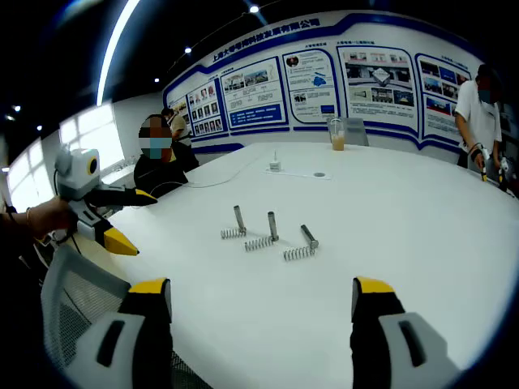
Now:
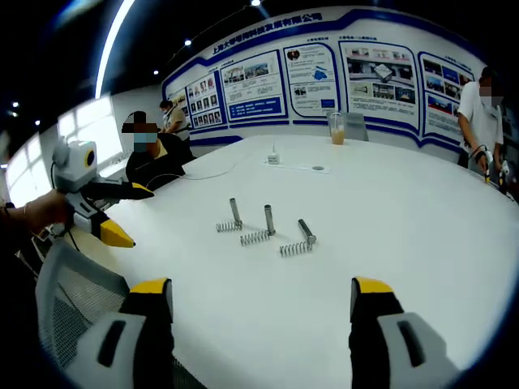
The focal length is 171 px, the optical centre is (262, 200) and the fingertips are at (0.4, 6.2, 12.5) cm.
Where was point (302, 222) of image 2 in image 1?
[305, 228]
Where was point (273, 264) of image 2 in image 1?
[276, 268]
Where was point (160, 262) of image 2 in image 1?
[165, 268]
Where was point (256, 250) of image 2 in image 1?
[259, 255]
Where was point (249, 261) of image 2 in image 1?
[252, 265]
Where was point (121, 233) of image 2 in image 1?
[125, 242]
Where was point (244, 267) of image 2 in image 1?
[248, 271]
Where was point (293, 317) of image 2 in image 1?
[297, 318]
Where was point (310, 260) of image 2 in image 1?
[312, 264]
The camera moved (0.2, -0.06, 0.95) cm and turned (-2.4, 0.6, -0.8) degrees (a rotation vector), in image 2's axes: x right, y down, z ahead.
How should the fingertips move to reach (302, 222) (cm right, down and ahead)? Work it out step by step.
Same point in image 1: (305, 228)
Lens distortion: small
With the camera's turn undone = (305, 228) rotated by (2.4, -0.6, 0.8) degrees = (303, 221)
Parallax in x = 303 - 302 = 1 px, too small to triangulate
Depth ~ 30.6 cm
Right of the camera ~ 7.4 cm
Down from the camera ~ 4.1 cm
From the fingertips = (right, down, depth) - fingertips = (7.4, 4.1, 30.6) - (0.4, 6.2, 12.5) = (7.0, -2.1, 18.1) cm
Is that point where the fingertips would close? no
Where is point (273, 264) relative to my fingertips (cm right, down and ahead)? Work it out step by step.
Same point in image 1: (276, 268)
Lens distortion: small
With the camera's turn undone = (276, 268) rotated by (2.4, -0.6, 0.8) degrees = (273, 260)
Parallax in y = 260 - 264 = -4 px, too small to triangulate
Depth ~ 24.6 cm
Right of the camera ~ 1.7 cm
Down from the camera ~ 9.8 cm
From the fingertips = (right, down, depth) - fingertips = (1.7, 9.8, 24.6) - (0.4, 6.2, 12.5) = (1.3, 3.6, 12.1) cm
Is that point where the fingertips would close? no
